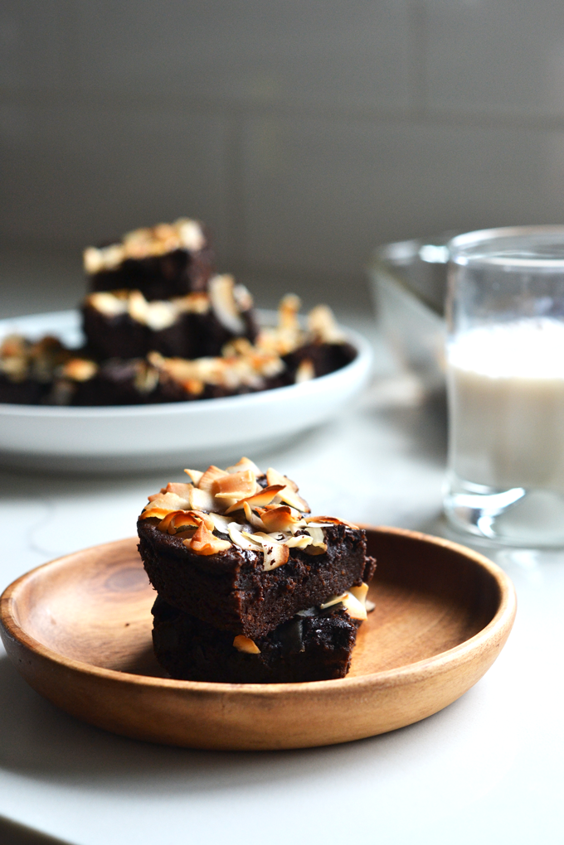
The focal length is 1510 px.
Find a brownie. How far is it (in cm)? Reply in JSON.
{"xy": [246, 562], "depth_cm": 43.7}
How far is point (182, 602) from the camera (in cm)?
45.2
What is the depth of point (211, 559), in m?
0.43
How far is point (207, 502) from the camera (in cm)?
46.8
